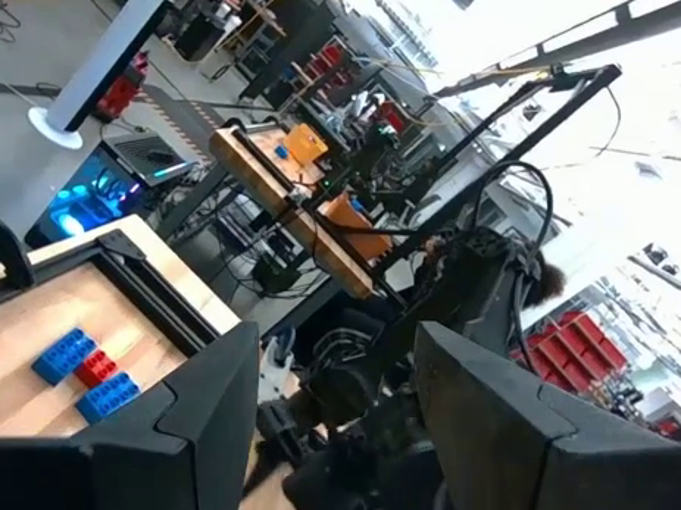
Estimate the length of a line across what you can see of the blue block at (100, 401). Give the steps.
Physical size: about 5.9 cm
Edge pixels: (81, 414), (132, 382)
Apparent size = sqrt((132 - 81)^2 + (414 - 382)^2) = 60 px
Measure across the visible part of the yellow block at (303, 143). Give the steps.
Physical size: about 17.3 cm
Edge pixels: (291, 129), (315, 158)
Apparent size = sqrt((315 - 291)^2 + (158 - 129)^2) = 38 px
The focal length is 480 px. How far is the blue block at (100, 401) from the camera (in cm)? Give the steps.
Depth = focal length * physical size / apparent size = 480 * 5.9 / 60 = 47.2 cm
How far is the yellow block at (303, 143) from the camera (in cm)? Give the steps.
Depth = focal length * physical size / apparent size = 480 * 17.3 / 38 = 218.5 cm
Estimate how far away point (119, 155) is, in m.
1.652
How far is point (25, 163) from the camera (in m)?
2.139
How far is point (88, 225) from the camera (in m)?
1.776
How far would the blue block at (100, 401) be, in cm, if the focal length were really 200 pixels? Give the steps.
Depth = focal length * physical size / apparent size = 200 * 5.9 / 60 = 19.7 cm
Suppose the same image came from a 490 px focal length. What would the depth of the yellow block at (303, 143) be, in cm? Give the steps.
Depth = focal length * physical size / apparent size = 490 * 17.3 / 38 = 223.1 cm
